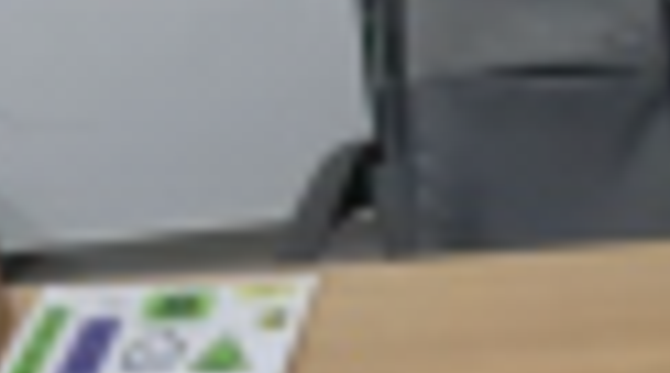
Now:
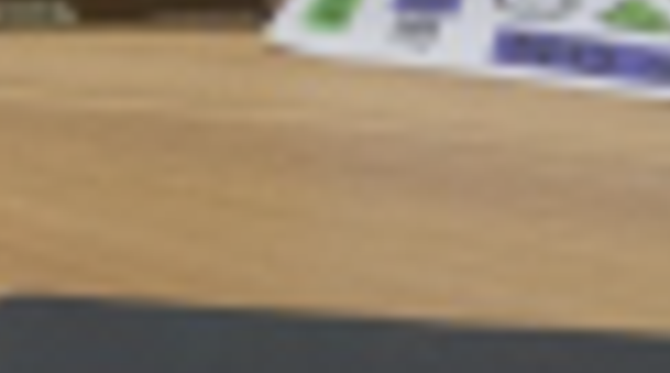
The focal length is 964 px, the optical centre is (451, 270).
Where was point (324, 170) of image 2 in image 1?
out of view
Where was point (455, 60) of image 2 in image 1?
out of view
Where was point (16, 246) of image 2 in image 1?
out of view
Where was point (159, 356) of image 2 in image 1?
out of view
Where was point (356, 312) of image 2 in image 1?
out of view
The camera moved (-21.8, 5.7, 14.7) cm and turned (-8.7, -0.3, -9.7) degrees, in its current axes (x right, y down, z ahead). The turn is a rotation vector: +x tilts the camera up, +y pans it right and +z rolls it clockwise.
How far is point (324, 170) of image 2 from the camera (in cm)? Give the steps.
Same point in image 1: out of view, so can't triangulate
Depth ≈ 33.6 cm
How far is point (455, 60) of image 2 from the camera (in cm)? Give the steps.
Same point in image 1: out of view, so can't triangulate
Depth ≈ 39.0 cm
